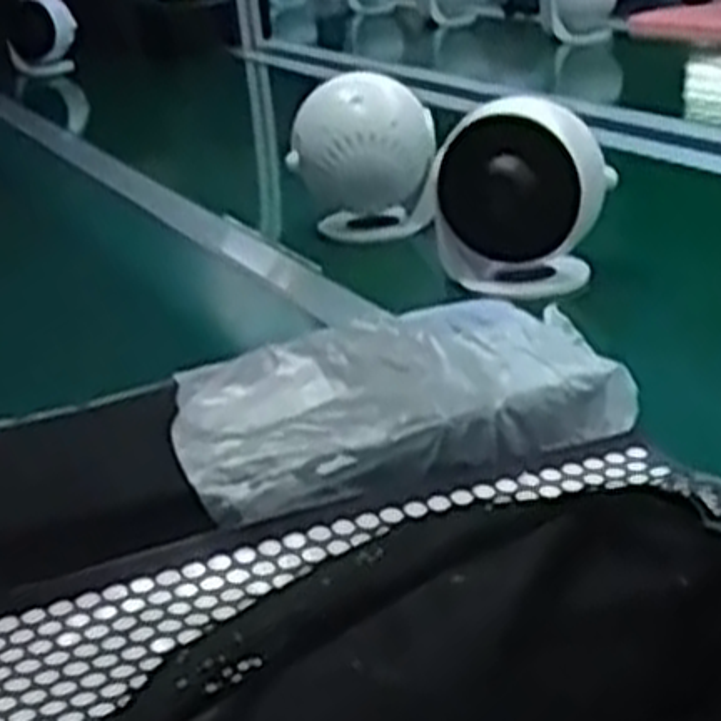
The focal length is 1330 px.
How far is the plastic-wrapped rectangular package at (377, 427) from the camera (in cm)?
67.4
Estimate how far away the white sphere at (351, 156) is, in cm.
109.2
